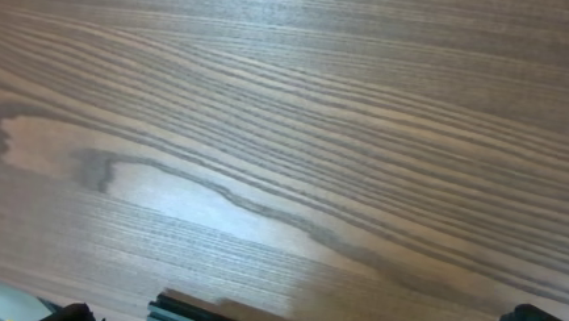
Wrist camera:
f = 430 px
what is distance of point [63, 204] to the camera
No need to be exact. Somewhere near 43 centimetres.
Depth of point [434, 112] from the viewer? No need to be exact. Somewhere near 31 centimetres.
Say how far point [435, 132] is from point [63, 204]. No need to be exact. approx 36 centimetres
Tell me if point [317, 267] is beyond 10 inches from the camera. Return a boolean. True
